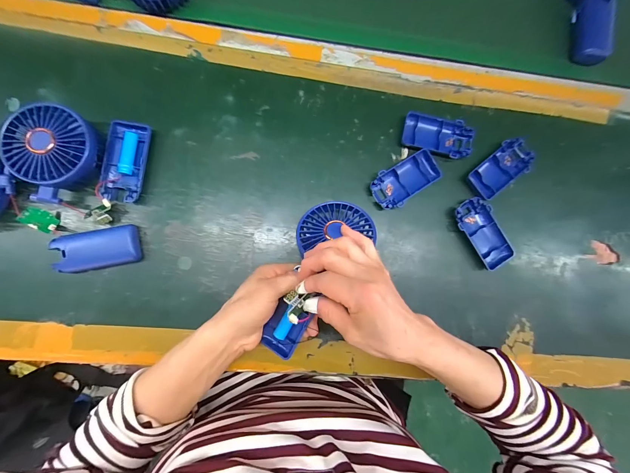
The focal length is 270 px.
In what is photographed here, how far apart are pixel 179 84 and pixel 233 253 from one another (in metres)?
0.23

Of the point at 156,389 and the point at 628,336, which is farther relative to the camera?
the point at 628,336

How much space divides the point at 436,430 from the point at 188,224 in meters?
1.45

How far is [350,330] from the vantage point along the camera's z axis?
22.9 cm

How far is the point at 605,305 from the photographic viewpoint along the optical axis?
0.39 m

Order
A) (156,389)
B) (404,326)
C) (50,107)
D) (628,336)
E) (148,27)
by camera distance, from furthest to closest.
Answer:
1. (628,336)
2. (148,27)
3. (50,107)
4. (156,389)
5. (404,326)

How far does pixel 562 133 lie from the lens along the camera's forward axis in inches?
16.37

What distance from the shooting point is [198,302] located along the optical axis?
32.9 centimetres

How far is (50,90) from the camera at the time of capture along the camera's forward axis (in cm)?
33.8

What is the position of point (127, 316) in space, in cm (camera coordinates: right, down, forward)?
(-22.7, 9.7, 33.0)

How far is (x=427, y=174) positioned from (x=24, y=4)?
1.812 ft

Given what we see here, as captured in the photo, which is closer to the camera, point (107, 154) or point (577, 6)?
point (107, 154)

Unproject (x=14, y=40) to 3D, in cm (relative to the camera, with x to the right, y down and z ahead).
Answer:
(-36.6, -23.9, 33.2)

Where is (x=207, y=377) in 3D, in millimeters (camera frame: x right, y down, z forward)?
(-106, 139, 269)

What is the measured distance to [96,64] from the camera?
348 millimetres

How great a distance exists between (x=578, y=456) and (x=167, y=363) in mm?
378

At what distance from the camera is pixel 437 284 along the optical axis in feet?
1.20

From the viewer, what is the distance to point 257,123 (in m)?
0.36

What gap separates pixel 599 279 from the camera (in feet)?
1.26

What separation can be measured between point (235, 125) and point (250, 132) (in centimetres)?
2.2

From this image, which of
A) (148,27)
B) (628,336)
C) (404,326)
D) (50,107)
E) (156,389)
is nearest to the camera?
(404,326)

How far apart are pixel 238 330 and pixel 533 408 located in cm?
27.1
